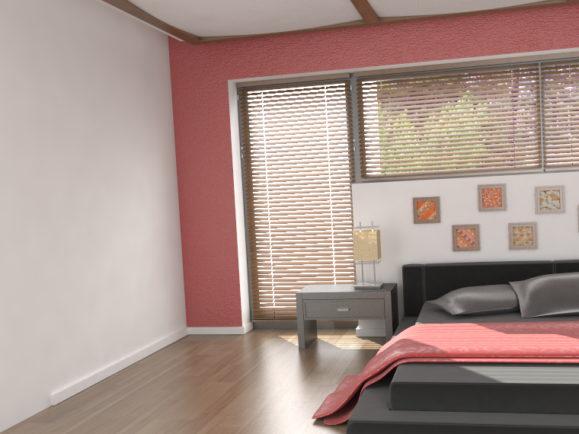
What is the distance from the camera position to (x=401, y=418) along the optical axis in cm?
280

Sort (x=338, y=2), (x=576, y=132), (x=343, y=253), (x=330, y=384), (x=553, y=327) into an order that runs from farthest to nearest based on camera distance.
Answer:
(x=343, y=253), (x=576, y=132), (x=338, y=2), (x=330, y=384), (x=553, y=327)

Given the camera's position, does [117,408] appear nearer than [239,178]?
Yes

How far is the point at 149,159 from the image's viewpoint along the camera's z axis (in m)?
5.27

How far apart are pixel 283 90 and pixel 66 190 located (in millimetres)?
2149

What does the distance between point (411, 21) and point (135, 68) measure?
208cm

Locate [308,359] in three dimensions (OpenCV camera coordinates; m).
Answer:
(0.13, 0.99, 4.66)

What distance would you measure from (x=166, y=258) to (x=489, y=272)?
252 centimetres

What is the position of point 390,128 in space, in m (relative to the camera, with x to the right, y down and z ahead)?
(0.82, -0.72, 5.47)

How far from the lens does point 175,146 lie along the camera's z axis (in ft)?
18.8

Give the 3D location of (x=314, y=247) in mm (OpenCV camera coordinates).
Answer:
(207, 257, 5615)

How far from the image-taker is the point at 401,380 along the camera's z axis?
293cm

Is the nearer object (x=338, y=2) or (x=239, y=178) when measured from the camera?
(x=338, y=2)

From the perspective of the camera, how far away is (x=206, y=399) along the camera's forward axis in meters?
3.87

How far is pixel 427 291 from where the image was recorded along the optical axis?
16.2 feet

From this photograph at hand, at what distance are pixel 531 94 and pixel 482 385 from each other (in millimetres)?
3073

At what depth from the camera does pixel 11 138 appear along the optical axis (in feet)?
12.2

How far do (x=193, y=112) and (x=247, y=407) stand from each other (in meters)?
2.81

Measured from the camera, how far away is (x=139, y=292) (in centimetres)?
502

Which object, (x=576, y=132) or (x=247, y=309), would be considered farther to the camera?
(x=247, y=309)

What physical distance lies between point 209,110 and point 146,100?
566 mm

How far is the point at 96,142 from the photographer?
4.55 meters

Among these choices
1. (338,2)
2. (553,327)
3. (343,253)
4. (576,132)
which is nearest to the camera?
(553,327)
